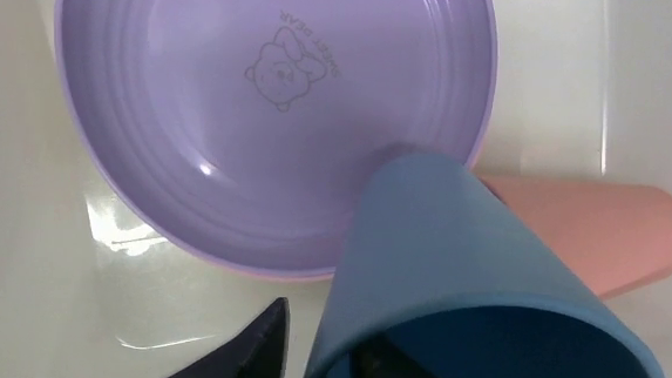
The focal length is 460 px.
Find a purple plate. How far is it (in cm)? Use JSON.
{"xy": [265, 83], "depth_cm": 23.7}
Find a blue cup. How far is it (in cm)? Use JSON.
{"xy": [465, 260], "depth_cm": 11.4}
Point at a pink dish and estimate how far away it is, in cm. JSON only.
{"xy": [605, 230], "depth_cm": 23.1}
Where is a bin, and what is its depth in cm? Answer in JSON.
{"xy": [31, 260], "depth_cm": 19.7}
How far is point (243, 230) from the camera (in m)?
0.242
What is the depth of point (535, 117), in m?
0.291
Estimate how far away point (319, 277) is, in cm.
23.3
